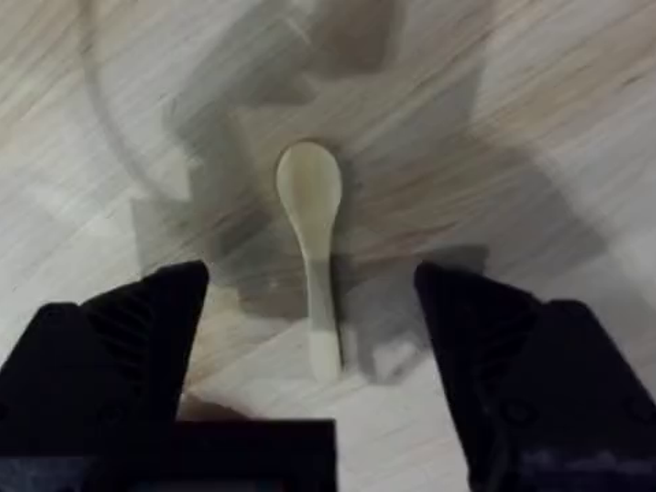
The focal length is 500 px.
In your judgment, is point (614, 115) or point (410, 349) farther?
point (410, 349)

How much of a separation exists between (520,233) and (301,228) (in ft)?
0.28

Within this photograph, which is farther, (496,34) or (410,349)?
(410,349)

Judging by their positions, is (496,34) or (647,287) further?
(647,287)

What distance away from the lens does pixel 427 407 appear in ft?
0.78

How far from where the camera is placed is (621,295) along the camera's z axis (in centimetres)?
20.8

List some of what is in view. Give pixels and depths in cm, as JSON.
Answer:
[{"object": "spoon", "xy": [313, 234], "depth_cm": 19.9}]

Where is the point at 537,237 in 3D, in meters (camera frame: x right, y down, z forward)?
(0.081, -0.004, 0.198)

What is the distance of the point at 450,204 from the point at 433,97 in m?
0.04

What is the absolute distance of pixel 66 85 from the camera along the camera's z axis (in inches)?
7.20

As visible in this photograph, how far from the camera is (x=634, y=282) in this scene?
20.4 cm

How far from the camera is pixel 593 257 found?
20.1 cm

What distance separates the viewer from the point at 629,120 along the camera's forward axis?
0.18m

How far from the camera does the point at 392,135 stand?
0.18 meters

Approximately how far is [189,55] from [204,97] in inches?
0.60

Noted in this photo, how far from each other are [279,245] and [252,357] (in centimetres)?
6.0

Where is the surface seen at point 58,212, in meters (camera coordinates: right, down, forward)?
(-0.114, -0.014, 0.206)

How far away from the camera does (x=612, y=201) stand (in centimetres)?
19.1
